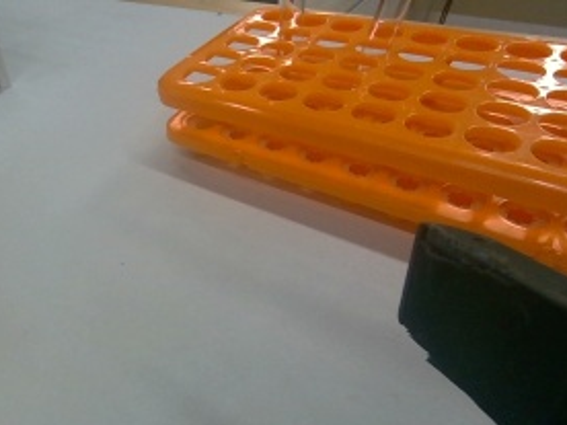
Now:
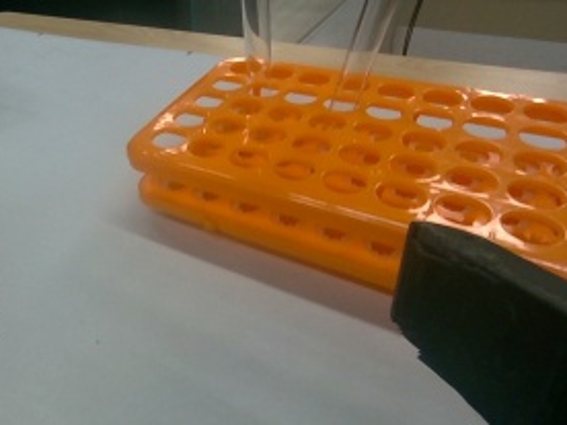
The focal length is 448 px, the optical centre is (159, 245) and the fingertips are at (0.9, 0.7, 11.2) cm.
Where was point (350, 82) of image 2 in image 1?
[382, 30]
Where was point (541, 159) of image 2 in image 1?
out of view
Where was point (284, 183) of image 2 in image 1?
[313, 115]
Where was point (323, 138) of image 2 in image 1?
[353, 77]
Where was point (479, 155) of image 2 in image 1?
[512, 93]
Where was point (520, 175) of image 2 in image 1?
[553, 110]
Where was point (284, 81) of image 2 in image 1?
[316, 28]
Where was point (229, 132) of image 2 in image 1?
[259, 71]
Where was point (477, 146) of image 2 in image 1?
[510, 85]
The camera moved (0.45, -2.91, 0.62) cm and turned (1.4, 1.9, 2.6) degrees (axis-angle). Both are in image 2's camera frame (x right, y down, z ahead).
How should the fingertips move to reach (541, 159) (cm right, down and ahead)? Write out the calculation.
Match in image 1: out of view, so can't triangulate
Estimated depth ≈ 19.2 cm
Right of the camera ≈ 16.5 cm
Down from the camera ≈ -3.8 cm
Offset = (right, down, depth) − fingertips = (16.5, -3.8, 19.2) − (0.9, 0.7, 11.2) = (15.6, -4.5, 8.0) cm
Between the fingers? no
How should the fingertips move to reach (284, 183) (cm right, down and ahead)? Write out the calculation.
Match in image 1: (313, 115)
Lens distortion: small
Corrected for the turn = (313, 115) rotated by (-1.4, -1.9, -2.6) degrees = (290, 122)
Disparity in y = 122 − 183 = -61 px
Pixels from centre = 122 − 245 = -123 px
Depth = (focal length × move down − pixels from centre × move ahead) ÷ disparity = (448 × (-2.91) − (-123) × 0.62) ÷ (-61) = (-1303.68 − (-76.26)) ÷ (-61) = -1227.42 ÷ (-61) = 20.1 cm
Right of the camera = (x − centre x) × depth ÷ focal length = (284 − 159) × 20.1 ÷ 448 = 5.6 cm
Down from the camera = (y − centre y) × depth ÷ focal length = (183 − 245) × 20.1 ÷ 448 = -2.8 cm
Offset = (right, down, depth) − fingertips = (5.6, -2.8, 20.1) − (0.9, 0.7, 11.2) = (4.7, -3.5, 8.9) cm
Between the fingers? no
